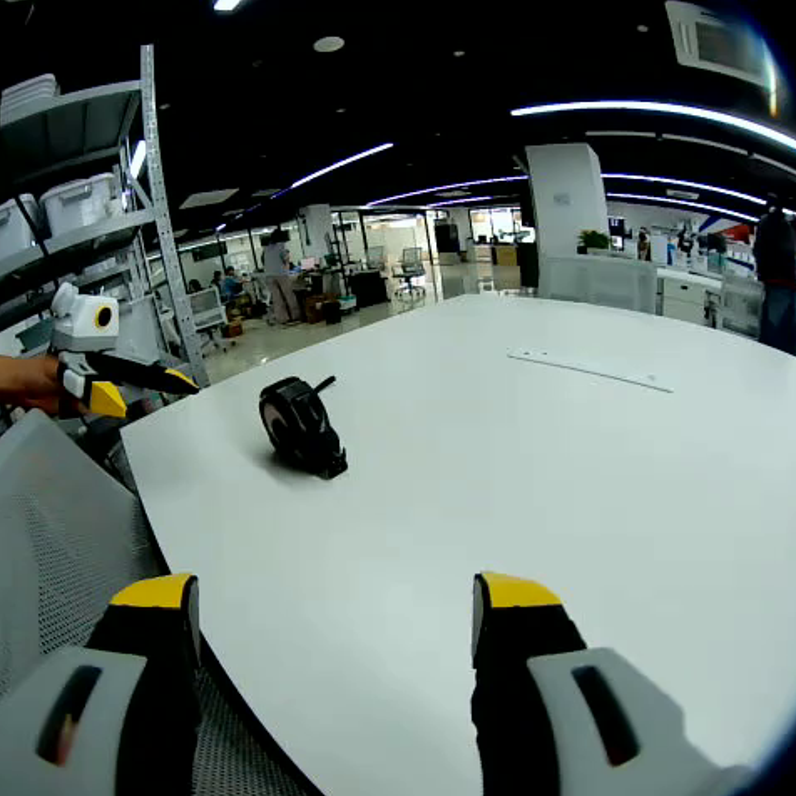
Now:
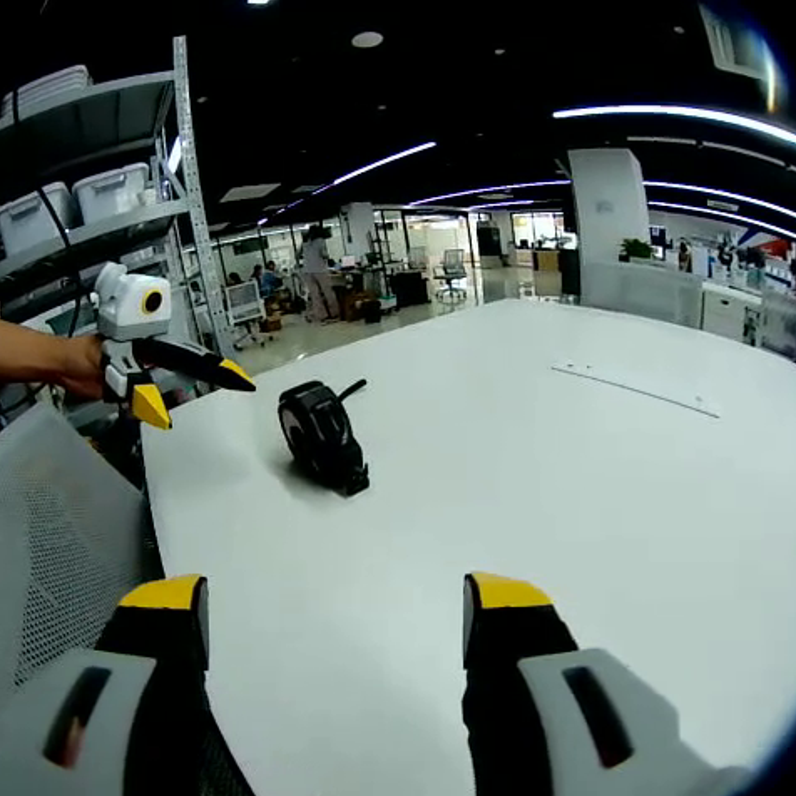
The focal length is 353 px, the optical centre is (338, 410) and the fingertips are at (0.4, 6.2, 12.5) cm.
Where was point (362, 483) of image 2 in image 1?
[341, 466]
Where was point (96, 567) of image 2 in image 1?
[100, 566]
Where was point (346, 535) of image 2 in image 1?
[332, 524]
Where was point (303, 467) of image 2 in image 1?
[285, 457]
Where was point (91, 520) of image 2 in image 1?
[89, 521]
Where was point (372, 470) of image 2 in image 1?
[348, 456]
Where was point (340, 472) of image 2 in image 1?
[321, 459]
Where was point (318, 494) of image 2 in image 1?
[301, 480]
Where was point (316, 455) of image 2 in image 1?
[299, 445]
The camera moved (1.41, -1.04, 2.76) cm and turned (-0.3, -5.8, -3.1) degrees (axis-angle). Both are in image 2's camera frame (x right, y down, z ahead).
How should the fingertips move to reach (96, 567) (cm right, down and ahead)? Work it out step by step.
Match in image 1: (100, 566)
Lens distortion: too large to triangulate
Depth ≈ 20.6 cm
Right of the camera ≈ -18.8 cm
Down from the camera ≈ 12.2 cm
Offset = (right, down, depth) - fingertips = (-18.8, 12.2, 20.6) - (0.4, 6.2, 12.5) = (-19.2, 6.0, 8.1) cm
Between the fingers? no
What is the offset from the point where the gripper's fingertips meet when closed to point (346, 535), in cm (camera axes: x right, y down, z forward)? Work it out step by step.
Match in image 1: (332, 524)
Lens distortion: too large to triangulate
Depth ≈ 26.1 cm
Right of the camera ≈ 0.6 cm
Down from the camera ≈ 9.7 cm
Offset = (right, down, depth) - fingertips = (0.6, 9.7, 26.1) - (0.4, 6.2, 12.5) = (0.2, 3.5, 13.6) cm
Between the fingers? no
